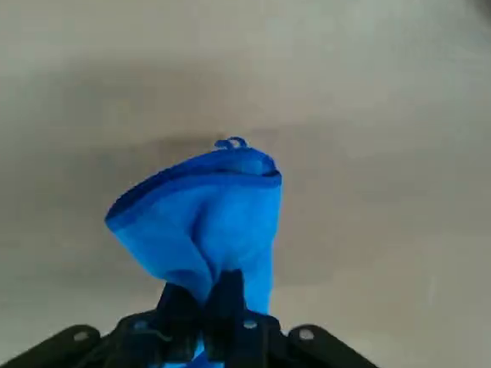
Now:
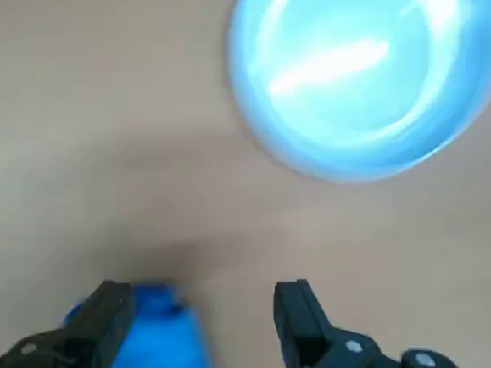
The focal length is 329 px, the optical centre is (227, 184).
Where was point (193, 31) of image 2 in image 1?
out of view
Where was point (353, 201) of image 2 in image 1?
out of view
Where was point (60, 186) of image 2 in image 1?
out of view
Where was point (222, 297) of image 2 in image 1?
[348, 171]
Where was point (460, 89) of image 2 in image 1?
out of view
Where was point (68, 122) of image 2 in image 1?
out of view
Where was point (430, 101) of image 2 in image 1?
out of view
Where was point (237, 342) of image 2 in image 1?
[347, 224]
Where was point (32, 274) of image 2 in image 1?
[139, 108]
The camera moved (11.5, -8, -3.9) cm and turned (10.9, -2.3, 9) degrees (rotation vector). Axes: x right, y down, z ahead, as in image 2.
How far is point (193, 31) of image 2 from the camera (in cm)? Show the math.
Same point in image 1: out of view, so can't triangulate
Depth ≈ 25.9 cm
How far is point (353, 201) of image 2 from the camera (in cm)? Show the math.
Same point in image 1: out of view, so can't triangulate
Depth ≈ 28.8 cm
